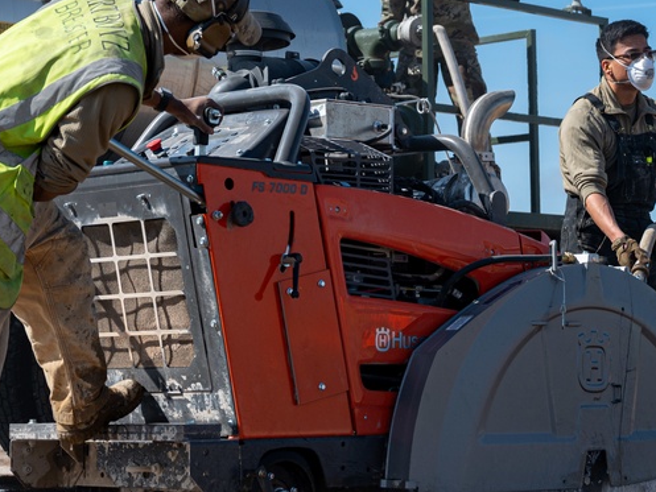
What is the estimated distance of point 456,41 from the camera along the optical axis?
9.76 metres

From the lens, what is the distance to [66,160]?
4.99 m

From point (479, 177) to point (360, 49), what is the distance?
7.86 ft

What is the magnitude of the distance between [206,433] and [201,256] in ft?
1.89

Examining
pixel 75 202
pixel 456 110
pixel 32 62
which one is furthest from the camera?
pixel 456 110

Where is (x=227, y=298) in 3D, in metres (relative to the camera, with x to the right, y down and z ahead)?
(-0.33, 0.17, 5.49)

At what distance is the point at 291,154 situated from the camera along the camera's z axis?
19.0 feet

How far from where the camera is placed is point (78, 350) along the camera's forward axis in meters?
5.46

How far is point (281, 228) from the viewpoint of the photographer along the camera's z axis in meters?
5.62

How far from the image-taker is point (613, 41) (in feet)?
24.8

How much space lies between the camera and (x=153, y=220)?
569 centimetres

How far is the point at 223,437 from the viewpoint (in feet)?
17.8

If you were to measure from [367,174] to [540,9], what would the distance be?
3.66 m

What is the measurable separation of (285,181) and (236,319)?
508 millimetres

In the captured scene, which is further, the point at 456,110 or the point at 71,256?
the point at 456,110

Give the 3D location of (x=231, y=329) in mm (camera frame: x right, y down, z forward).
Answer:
(-316, 272, 5488)

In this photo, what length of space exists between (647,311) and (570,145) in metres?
1.01

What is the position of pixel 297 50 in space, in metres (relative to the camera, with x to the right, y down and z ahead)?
(-0.16, -1.01, 8.61)

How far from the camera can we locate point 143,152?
6212mm

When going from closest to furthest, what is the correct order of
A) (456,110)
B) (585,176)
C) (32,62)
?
(32,62) < (585,176) < (456,110)

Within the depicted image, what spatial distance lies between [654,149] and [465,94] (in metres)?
1.26

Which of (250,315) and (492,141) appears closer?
(250,315)
